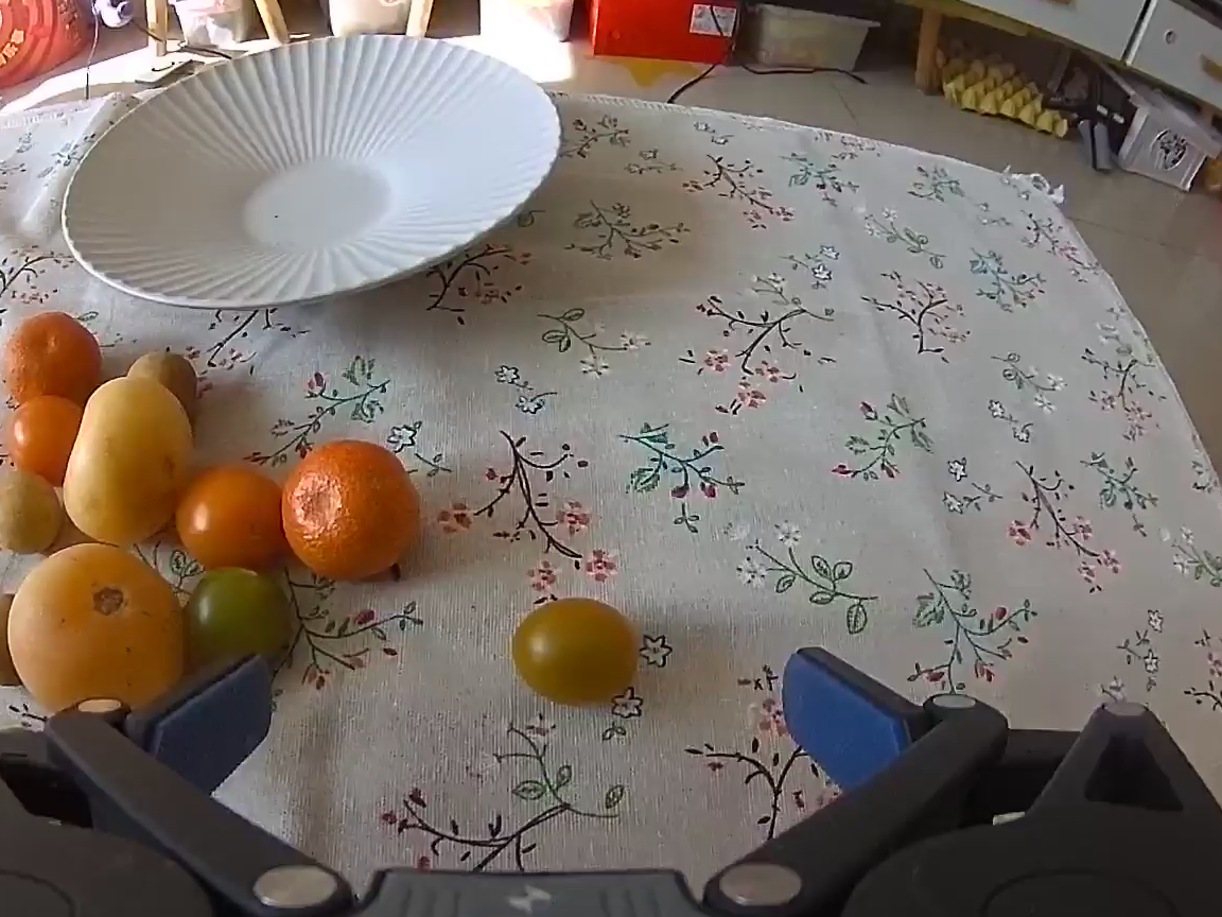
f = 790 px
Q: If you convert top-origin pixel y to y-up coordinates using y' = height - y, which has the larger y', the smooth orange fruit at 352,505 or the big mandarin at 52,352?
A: the big mandarin
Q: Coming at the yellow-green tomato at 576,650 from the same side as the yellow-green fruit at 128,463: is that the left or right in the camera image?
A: left
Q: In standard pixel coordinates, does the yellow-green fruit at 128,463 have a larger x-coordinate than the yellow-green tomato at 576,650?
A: no
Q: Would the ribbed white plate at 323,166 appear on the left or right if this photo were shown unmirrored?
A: left
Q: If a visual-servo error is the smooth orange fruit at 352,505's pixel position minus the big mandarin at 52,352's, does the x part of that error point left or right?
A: right
